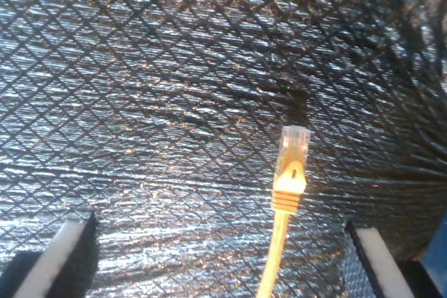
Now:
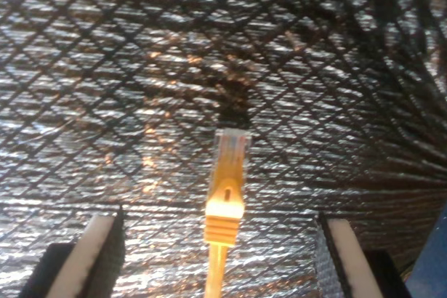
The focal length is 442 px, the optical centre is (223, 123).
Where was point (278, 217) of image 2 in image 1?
[323, 199]
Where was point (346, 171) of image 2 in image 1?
[378, 164]
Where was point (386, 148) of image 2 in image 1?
[410, 147]
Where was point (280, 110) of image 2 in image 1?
[332, 113]
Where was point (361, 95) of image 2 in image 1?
[393, 105]
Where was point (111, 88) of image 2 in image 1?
[210, 91]
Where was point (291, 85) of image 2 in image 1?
[342, 95]
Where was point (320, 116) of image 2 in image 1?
[361, 120]
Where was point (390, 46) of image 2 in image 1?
[416, 69]
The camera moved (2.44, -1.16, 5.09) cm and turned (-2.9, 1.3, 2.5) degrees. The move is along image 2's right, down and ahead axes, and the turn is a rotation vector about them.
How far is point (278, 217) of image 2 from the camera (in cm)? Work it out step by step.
In image 1: (323, 199)
Lens distortion: small
Corrected for the turn = (323, 199) rotated by (2.9, -1.3, -2.5) degrees = (315, 172)
Shift in y = 172 - 217 = -45 px
Pixels from centre = 172 - 123 = 49 px
Depth = (focal length * move down - pixels from centre * move ahead) / shift = (442 * (-1.16) - 49 * 5.09) / (-45) = (-512.72 - 249.41) / (-45) = -762.13 / (-45) = 16.9 cm
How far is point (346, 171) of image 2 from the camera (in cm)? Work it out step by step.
In image 1: (378, 164)
Lens distortion: small
Corrected for the turn = (378, 164) rotated by (2.9, -1.3, -2.5) degrees = (368, 135)
Shift in y = 135 - 171 = -36 px
Pixels from centre = 135 - 123 = 12 px
Depth = (focal length * move down - pixels from centre * move ahead) / shift = (442 * (-1.16) - 12 * 5.09) / (-36) = (-512.72 - 61.08) / (-36) = -573.8 / (-36) = 15.9 cm
